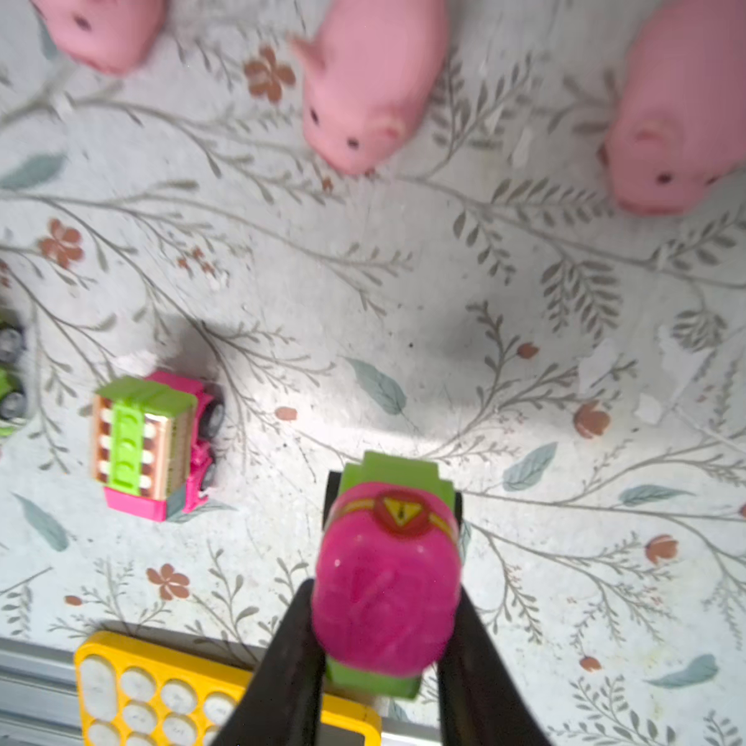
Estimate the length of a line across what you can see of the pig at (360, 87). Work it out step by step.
True span ≈ 3.2 cm
Edge pixels: (303, 87), (432, 87)
Apparent span = 432 - 303 = 129 px
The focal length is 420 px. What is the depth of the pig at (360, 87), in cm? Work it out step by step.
Depth = focal length · true span / apparent span = 420 · 3.2 / 129 = 10.4 cm
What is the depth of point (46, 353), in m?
0.154
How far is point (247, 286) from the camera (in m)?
0.140
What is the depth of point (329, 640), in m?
0.071
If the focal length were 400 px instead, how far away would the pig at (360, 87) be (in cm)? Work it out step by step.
Depth = focal length · true span / apparent span = 400 · 3.2 / 129 = 9.9 cm
